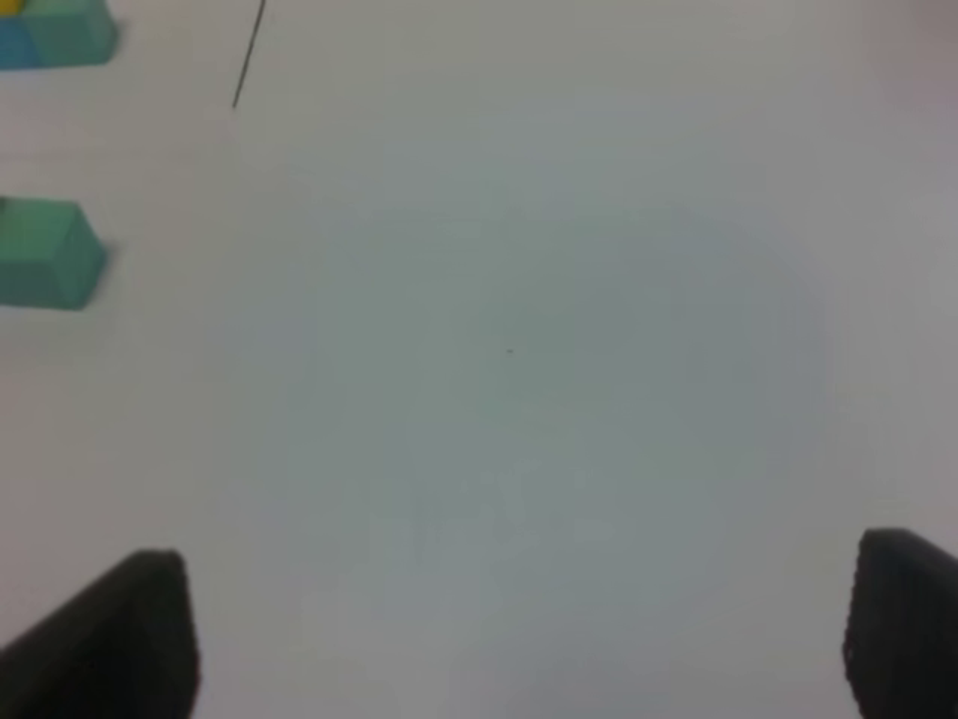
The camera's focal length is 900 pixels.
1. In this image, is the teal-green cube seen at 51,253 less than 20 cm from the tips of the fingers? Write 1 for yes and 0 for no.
0
